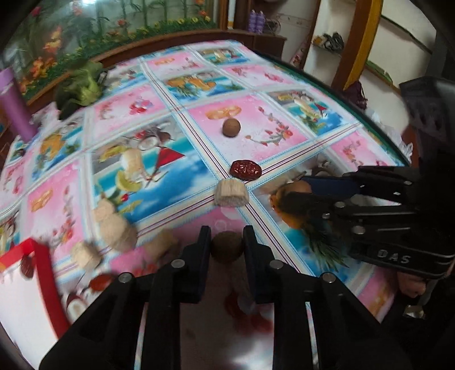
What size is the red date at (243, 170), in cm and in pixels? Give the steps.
True size ≈ 3.0 cm
Edge pixels: (229, 170), (261, 170)
Size in pixels = 261 - 229 = 32 px
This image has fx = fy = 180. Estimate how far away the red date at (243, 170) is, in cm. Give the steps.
Distance from the camera = focal length × true size / size in pixels = 180 × 3.0 / 32 = 16.9 cm
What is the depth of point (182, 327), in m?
0.094
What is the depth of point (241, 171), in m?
0.162
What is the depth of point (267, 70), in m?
0.356
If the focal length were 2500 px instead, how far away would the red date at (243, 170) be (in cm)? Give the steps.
Distance from the camera = focal length × true size / size in pixels = 2500 × 3.0 / 32 = 234.4 cm
